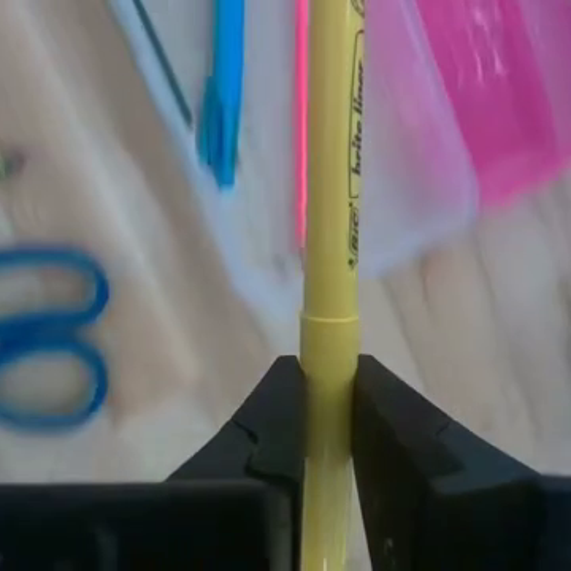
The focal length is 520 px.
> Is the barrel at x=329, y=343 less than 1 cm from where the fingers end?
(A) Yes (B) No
B
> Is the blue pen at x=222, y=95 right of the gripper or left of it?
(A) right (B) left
B
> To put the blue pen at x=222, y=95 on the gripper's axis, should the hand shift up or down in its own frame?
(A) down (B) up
B
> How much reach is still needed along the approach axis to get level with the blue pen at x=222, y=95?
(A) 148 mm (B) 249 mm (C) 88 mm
A
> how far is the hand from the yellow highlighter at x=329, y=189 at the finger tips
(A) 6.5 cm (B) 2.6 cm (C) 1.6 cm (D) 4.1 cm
D
